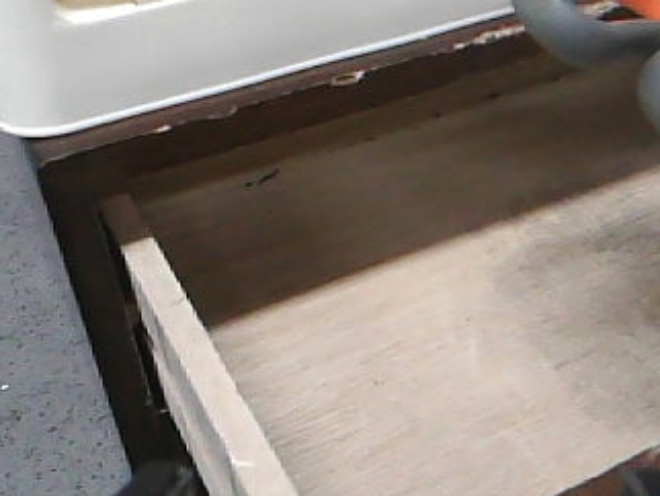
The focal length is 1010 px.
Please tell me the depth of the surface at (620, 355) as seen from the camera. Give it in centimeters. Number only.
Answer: 31.0
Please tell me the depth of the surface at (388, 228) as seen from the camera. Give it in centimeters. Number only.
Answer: 37.1
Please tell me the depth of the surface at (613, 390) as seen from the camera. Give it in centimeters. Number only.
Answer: 30.0
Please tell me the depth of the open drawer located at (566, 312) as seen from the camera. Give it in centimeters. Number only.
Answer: 32.8
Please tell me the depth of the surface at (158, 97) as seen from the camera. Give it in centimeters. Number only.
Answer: 26.3
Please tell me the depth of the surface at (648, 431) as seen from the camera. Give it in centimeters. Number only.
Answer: 28.6
